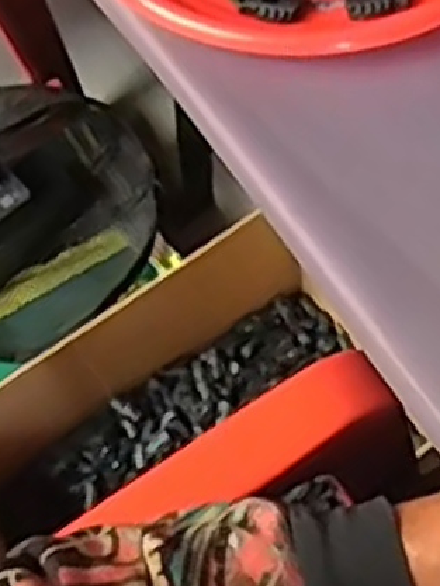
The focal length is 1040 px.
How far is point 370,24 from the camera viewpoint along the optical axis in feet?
1.446

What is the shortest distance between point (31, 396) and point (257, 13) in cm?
46.3

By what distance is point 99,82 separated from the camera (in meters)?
1.086

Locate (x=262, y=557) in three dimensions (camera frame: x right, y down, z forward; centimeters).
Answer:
(1.4, 8.4, 33.3)

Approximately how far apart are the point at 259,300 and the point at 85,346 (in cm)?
19.9

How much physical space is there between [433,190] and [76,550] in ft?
0.623

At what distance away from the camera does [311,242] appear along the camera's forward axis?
42.3 centimetres

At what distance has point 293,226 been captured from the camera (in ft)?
1.417

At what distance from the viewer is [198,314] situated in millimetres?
920

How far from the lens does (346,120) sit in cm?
42.7

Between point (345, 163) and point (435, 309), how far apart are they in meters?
0.073

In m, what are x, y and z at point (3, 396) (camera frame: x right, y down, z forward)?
(-0.163, 0.079, 0.813)

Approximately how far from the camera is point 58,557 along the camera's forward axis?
13.70 inches

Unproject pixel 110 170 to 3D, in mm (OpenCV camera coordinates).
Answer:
(-101, -113, 977)

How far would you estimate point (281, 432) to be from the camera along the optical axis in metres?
0.415

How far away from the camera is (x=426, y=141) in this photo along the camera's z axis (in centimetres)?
41.3

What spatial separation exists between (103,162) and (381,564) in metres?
0.703

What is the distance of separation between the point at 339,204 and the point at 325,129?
0.034m
